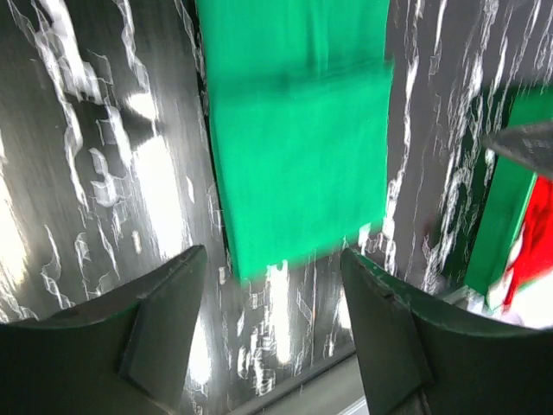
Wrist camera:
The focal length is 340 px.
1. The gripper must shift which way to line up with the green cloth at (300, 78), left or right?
right
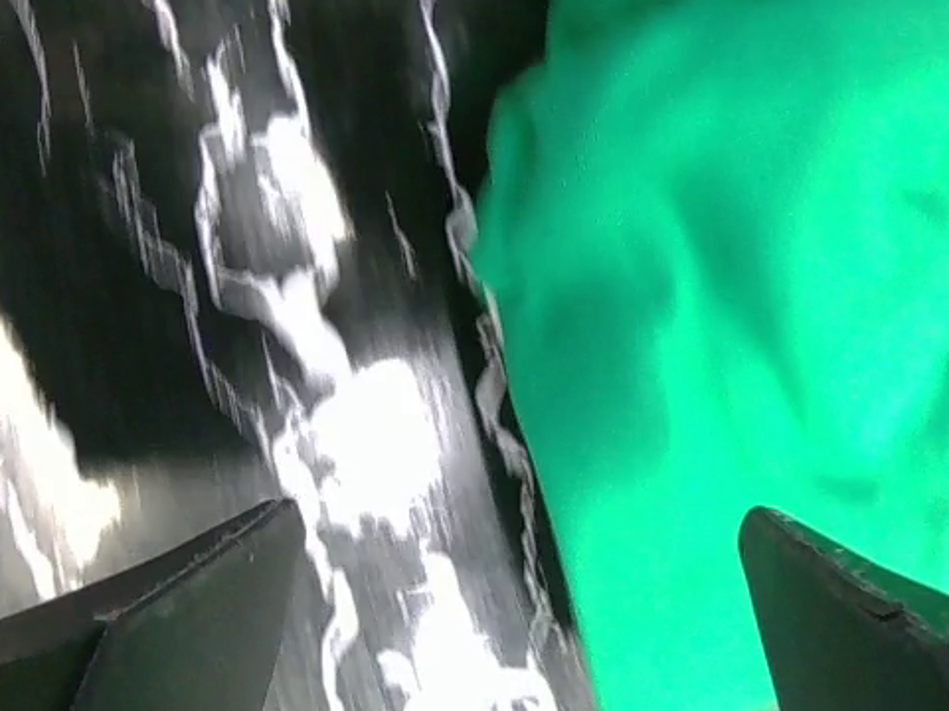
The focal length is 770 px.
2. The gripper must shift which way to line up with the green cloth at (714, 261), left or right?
right
